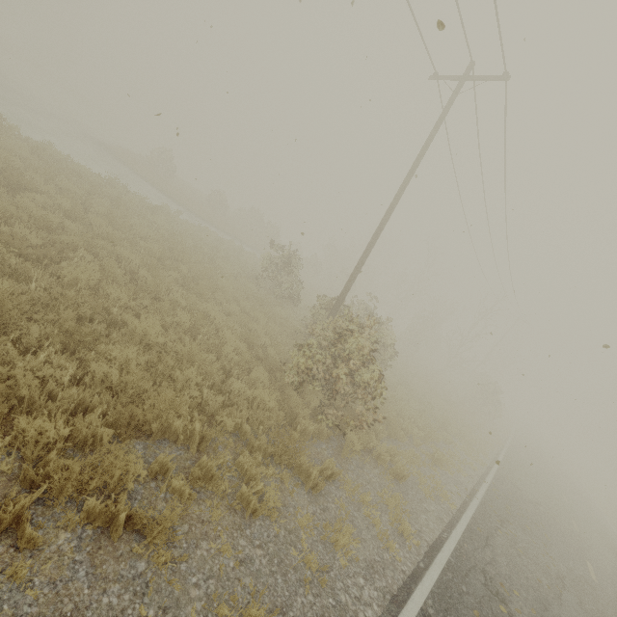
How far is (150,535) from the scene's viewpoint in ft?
10.8

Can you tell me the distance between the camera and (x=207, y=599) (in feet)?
10.6

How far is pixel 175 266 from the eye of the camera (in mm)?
10008

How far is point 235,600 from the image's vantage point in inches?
131

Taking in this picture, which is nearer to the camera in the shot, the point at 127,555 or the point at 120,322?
the point at 127,555

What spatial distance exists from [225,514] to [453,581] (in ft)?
15.2

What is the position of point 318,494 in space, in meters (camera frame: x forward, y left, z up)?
(5.66, -0.19, -3.40)

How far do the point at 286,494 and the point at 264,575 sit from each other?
139 cm

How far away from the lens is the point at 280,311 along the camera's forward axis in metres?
13.5

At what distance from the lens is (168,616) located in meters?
2.91

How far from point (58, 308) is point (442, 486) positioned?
10611mm

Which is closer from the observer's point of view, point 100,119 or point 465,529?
point 465,529

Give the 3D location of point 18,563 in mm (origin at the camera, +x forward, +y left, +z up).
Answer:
(2605, 2447, -2154)

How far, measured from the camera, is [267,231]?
34344mm

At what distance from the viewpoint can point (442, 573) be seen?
5.68 meters

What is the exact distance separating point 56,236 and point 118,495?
622 cm

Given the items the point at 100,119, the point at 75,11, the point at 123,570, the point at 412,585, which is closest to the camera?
the point at 123,570

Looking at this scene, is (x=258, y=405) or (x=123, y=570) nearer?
(x=123, y=570)

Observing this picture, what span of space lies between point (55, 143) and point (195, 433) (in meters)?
20.8

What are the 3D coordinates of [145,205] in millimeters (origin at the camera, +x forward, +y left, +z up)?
(15359, 8136, 5112)

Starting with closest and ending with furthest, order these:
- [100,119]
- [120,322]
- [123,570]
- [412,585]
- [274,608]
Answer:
[123,570]
[274,608]
[412,585]
[120,322]
[100,119]

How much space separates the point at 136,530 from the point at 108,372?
239 cm

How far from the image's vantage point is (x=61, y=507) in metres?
3.11
